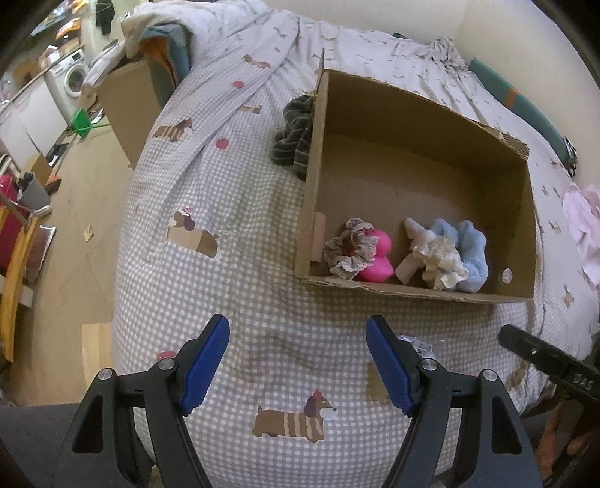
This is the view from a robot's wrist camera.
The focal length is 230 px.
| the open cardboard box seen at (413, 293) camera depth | 15.5 centimetres |
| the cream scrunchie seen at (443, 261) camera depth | 19.4 centimetres |
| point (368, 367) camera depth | 19.4 centimetres |
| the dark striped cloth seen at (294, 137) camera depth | 27.3 centimetres |
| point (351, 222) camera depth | 24.2 centimetres |
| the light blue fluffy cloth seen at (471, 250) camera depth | 21.1 centimetres |
